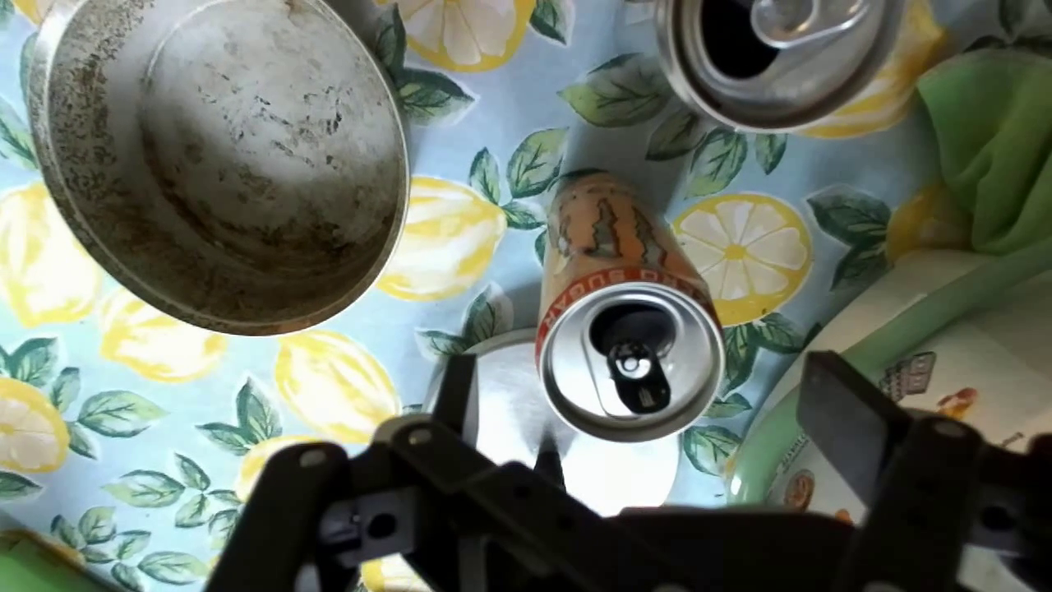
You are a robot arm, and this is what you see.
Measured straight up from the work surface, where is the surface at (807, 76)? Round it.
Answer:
15cm
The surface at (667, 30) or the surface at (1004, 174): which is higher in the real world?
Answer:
the surface at (667, 30)
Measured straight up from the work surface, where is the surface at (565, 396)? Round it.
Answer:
15cm
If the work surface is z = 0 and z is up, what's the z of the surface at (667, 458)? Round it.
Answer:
2cm
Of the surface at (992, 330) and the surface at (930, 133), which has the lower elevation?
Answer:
the surface at (930, 133)
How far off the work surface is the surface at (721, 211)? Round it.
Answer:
0cm
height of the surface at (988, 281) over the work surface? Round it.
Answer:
8cm
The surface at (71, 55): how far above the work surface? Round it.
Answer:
5cm
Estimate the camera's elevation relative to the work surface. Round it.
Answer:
31cm
